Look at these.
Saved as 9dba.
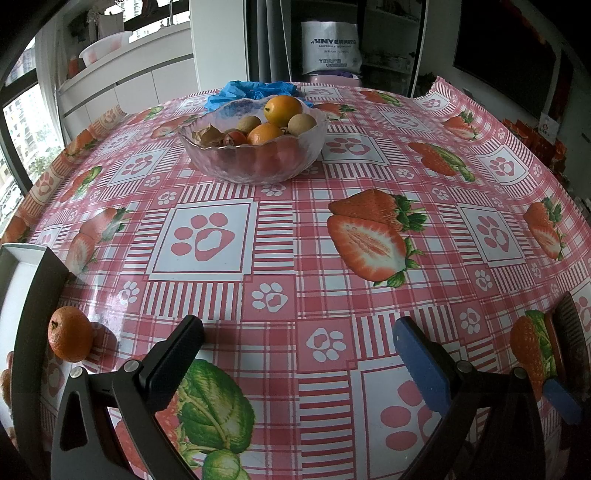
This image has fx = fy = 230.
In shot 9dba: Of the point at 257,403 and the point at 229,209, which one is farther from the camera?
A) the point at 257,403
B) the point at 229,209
B)
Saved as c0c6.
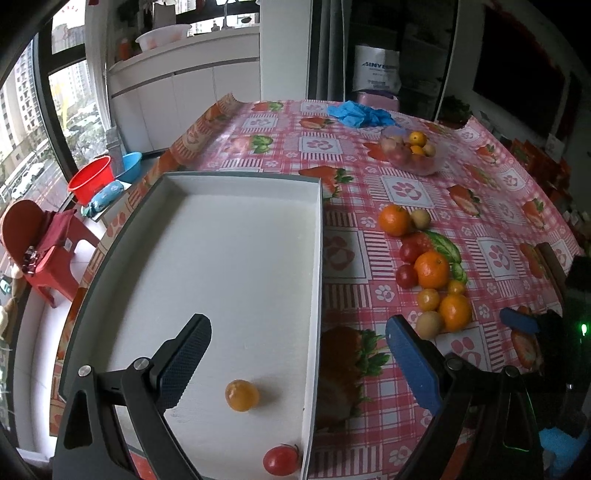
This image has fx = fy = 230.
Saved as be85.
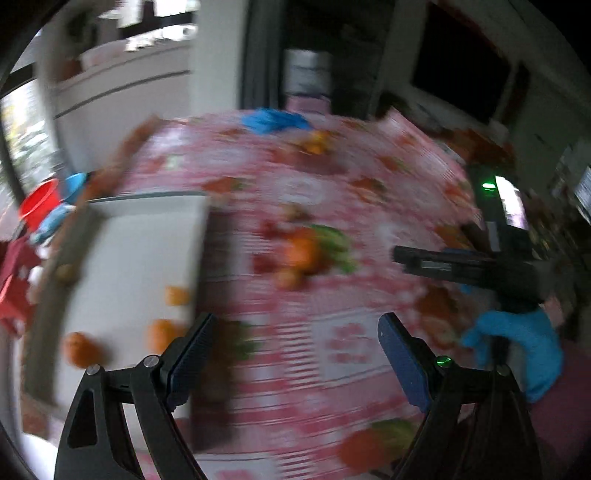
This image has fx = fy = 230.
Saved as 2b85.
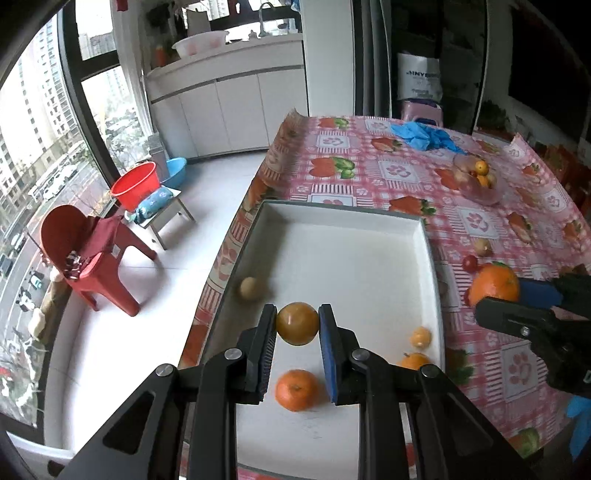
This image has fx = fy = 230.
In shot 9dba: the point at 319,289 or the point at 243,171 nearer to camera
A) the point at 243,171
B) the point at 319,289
B)
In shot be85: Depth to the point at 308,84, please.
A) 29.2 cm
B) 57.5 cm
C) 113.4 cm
C)
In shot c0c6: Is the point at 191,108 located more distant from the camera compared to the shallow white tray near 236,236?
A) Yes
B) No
A)
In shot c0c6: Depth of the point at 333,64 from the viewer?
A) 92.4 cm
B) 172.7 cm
A)
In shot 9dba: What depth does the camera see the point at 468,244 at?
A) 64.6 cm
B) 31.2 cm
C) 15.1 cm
C)
